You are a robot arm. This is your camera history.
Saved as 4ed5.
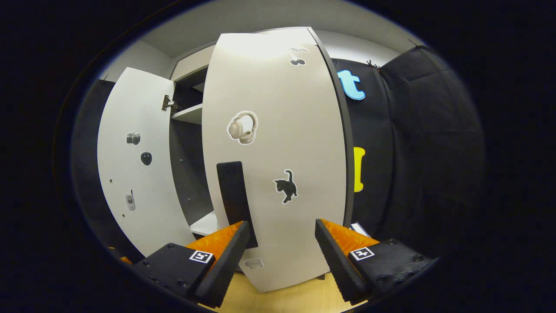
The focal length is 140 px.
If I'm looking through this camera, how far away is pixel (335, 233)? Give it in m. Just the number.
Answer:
0.102
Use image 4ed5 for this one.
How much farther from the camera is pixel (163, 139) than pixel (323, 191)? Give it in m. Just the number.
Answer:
0.043
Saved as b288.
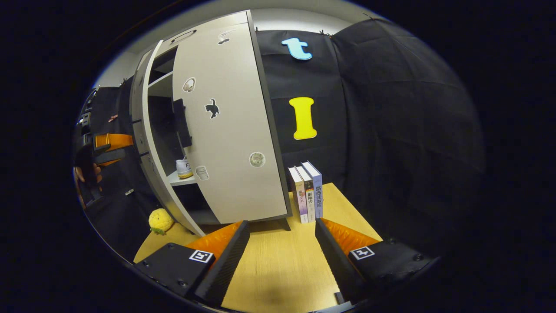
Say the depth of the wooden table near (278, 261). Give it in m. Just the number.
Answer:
0.353
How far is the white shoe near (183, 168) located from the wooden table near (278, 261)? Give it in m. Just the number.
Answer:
0.491
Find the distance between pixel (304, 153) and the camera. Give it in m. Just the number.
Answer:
0.890
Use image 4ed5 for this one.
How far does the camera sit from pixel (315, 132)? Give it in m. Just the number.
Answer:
0.256
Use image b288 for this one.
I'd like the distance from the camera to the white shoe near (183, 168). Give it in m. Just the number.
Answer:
0.401
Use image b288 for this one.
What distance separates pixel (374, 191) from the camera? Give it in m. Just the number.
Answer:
0.731
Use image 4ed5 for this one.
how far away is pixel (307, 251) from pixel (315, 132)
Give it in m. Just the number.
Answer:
0.331
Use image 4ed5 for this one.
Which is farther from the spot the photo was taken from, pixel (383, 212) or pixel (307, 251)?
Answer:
pixel (383, 212)
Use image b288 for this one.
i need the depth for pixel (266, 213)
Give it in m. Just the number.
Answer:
0.443
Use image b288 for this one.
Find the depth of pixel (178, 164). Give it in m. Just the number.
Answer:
0.395
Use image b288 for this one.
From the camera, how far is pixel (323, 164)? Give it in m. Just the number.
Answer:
0.938
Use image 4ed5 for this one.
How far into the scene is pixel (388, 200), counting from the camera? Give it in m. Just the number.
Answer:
0.700
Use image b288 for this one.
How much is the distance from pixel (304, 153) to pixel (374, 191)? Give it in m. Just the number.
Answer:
0.573
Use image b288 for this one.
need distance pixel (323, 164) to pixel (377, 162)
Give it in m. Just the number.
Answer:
0.385
